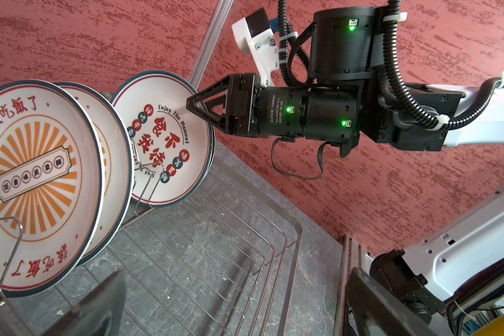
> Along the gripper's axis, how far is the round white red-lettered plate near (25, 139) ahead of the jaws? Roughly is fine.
About 14 centimetres along the axis.
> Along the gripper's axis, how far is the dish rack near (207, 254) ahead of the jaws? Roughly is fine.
About 20 centimetres along the axis.
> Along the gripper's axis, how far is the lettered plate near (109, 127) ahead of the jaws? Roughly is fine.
About 15 centimetres along the axis.
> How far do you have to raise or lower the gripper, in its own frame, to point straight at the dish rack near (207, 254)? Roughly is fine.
Move 22 centimetres down.
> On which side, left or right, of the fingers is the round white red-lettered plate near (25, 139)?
Should be left.
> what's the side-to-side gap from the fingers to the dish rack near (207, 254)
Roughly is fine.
About 5 centimetres to the left, I think.
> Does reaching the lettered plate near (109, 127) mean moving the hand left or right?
I'd say left.
